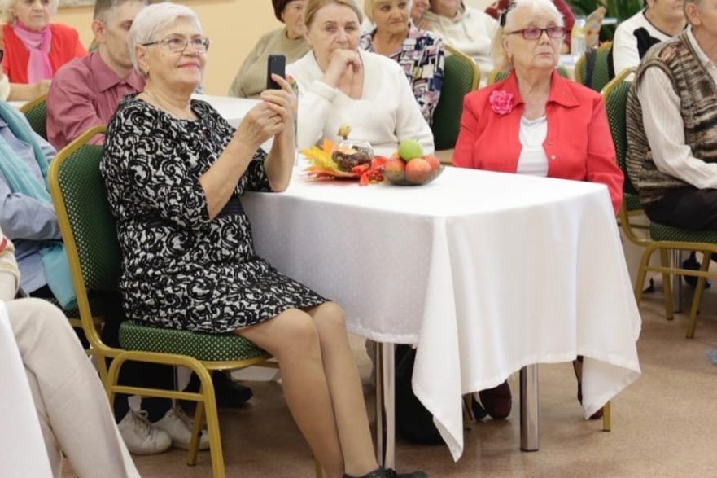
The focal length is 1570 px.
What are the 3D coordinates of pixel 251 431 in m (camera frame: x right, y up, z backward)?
(-0.30, -0.54, -4.38)

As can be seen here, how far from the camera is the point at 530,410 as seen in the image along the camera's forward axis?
166 inches

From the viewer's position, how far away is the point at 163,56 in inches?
146

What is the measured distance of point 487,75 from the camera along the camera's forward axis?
25.0 feet

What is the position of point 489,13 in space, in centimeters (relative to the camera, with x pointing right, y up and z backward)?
(72, 124, -860)

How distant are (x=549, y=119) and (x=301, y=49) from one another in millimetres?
1815

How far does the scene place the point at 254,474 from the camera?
404 cm

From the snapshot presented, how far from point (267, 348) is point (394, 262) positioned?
371 mm

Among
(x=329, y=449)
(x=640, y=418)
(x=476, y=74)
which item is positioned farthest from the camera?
(x=476, y=74)

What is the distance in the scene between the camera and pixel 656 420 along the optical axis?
445 cm

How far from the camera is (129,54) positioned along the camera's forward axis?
4.43 m

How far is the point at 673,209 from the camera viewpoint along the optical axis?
4.97 meters

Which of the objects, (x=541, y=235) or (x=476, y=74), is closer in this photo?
(x=541, y=235)

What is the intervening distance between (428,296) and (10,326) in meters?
1.15

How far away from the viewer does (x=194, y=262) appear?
3.70 m

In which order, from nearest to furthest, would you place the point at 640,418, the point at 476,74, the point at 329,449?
the point at 329,449 < the point at 640,418 < the point at 476,74

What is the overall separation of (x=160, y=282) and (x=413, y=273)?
593mm

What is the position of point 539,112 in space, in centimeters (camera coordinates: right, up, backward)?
(52, 36, -451)

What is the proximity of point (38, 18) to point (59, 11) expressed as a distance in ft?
3.71

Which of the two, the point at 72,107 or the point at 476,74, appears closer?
the point at 72,107

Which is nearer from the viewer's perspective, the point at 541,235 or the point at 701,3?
the point at 541,235

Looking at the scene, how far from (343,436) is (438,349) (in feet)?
0.97

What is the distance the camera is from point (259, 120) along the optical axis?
3.62 meters
